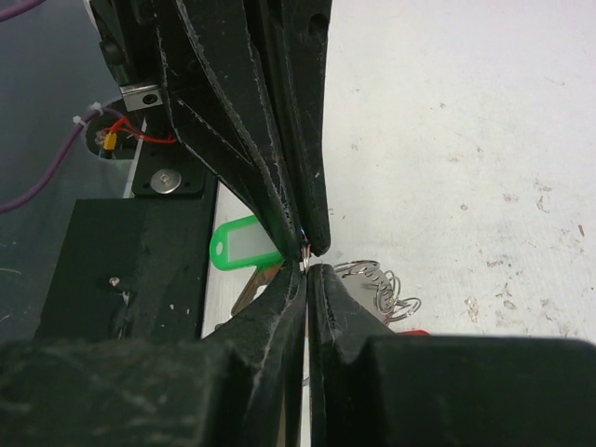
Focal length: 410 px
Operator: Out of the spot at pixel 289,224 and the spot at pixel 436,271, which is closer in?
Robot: the spot at pixel 289,224
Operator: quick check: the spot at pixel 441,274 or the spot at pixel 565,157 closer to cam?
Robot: the spot at pixel 441,274
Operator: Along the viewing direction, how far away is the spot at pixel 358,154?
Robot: 42.2 cm
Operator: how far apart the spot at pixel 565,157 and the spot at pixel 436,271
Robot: 20.2 cm
